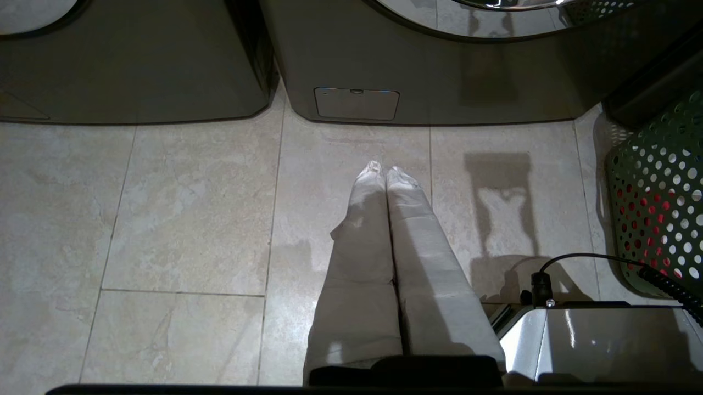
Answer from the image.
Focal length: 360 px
From the lens, the pale floor tiles seen at (x=191, y=219) is about 739 mm away.
From the lens, pixel (x=306, y=281) is about 708 mm away.
From the lens, pixel (x=198, y=65) is about 602 mm away.
From the lens, pixel (x=634, y=235) is about 660 mm away.
From the lens, pixel (x=120, y=314) is about 689 mm away.
From the lens, pixel (x=106, y=200) is about 751 mm away.
